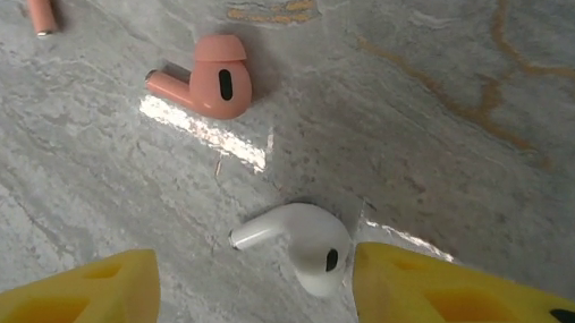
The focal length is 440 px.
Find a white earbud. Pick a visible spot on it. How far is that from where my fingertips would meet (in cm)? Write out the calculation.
Where the fingertips would meet: at (256, 266), depth ≈ 9.4 cm
White earbud: at (319, 235), depth ≈ 10.7 cm
Forward = object depth - fingertip depth = 10.7 - 9.4 = 1.3 cm
Right of the fingertips ≈ 1.5 cm
Down from the fingertips ≈ -0.2 cm
Total distance = √(forward² + right² + down²) = √(1.3² + 1.5² + (-0.2)²) = 2.0 cm
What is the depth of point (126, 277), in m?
0.08
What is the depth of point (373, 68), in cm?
10.2
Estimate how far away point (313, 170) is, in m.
0.11
